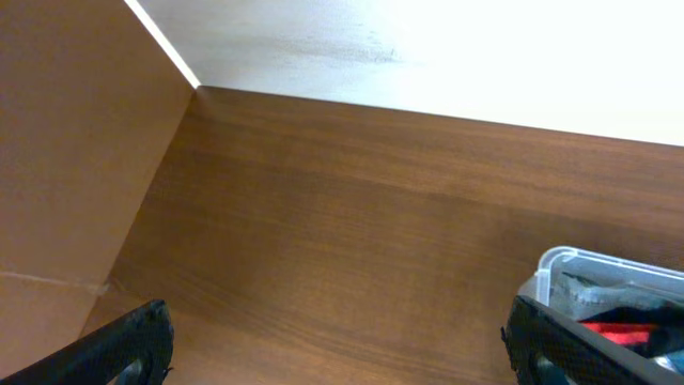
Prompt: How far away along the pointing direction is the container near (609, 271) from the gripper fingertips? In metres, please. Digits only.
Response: 0.228

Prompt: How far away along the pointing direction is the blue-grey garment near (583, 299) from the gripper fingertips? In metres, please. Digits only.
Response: 0.224

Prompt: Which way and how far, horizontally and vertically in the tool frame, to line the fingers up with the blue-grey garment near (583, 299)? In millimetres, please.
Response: right by 268 and down by 205

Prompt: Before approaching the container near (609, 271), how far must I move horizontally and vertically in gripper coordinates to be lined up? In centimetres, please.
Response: right by 28.9 and down by 16.8

